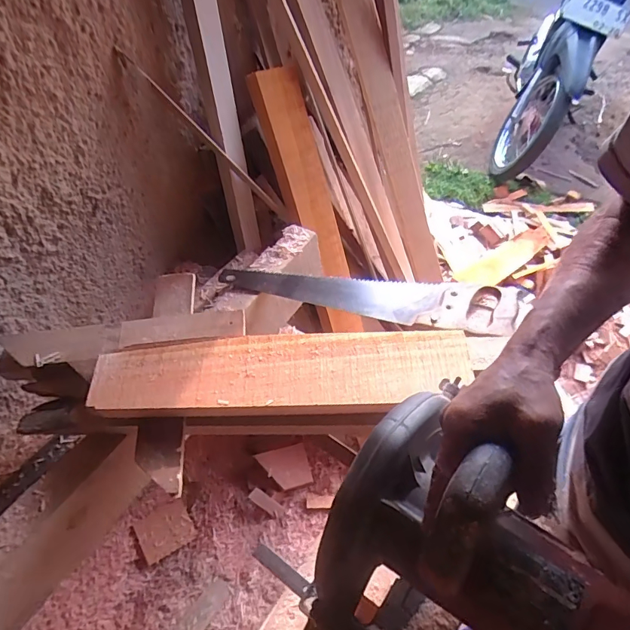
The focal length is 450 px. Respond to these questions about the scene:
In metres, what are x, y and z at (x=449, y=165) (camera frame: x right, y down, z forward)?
(0.744, -0.825, 2.468)

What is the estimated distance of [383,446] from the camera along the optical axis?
1.149 ft

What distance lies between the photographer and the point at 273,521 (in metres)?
1.20

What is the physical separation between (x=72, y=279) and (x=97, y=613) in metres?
0.79

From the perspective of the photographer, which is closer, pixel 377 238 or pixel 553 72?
pixel 377 238

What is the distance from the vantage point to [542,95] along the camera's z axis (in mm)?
2107

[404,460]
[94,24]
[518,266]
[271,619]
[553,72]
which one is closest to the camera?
[404,460]

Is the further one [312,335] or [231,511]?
[231,511]

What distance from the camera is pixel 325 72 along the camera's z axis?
1267 mm

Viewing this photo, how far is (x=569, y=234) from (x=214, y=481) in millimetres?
1670

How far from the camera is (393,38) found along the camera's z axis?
1.03m

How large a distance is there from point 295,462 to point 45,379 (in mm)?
774

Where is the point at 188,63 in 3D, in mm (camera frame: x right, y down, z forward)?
(-237, -469, 847)

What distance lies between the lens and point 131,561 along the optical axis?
44.38 inches

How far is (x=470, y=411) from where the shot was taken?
328 mm

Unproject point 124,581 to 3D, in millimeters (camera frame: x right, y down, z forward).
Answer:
(-464, 651, 1095)

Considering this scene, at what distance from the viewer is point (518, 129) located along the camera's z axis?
220.0 centimetres

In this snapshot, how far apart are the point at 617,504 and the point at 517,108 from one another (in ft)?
7.68

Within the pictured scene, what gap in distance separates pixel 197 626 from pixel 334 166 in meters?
1.16

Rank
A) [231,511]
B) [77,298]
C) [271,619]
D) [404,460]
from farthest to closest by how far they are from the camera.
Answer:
[231,511]
[77,298]
[271,619]
[404,460]

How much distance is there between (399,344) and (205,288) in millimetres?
457

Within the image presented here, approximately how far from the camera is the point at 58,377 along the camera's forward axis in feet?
2.16

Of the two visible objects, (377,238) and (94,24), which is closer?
(94,24)
